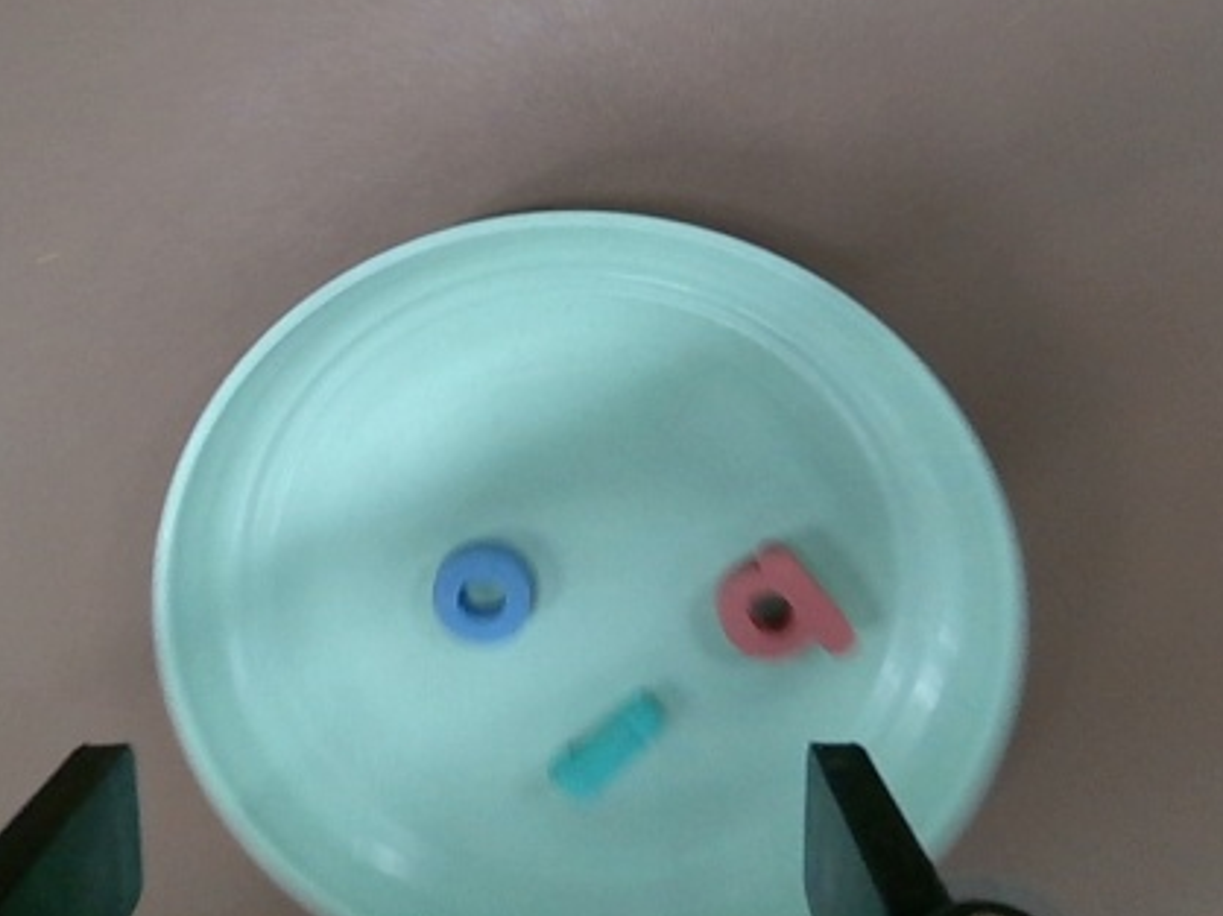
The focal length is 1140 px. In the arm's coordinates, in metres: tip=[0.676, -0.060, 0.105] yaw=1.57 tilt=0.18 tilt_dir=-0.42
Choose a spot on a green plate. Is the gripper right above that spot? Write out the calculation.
Green plate: at (627, 399)
Where the gripper would land: (535, 491)
Error right in the picture ≈ 0.021 m
Error up in the picture ≈ 0.023 m
Picture right, in the arm's axes = (cos(yaw), sin(yaw)) = (cos(1.57), sin(1.57)) = (0.001, 1.000)
Picture up, in the arm's axes = (-sin(yaw), cos(yaw)) = (-1.000, 0.001)
Move = error right × picture right + error up × picture up = 0.021 × (0.001, 1.000) + 0.023 × (-1.000, 0.001) = (-0.023, 0.021) m
New position = tip + move = (0.676, -0.060) + (-0.023, 0.021) = (0.653, -0.039) m
Length of the move = √((-0.023)² + 0.021²) = 0.031 m
Lined up (within 0.02 m)? 0.031 ≥ 0.02, so no
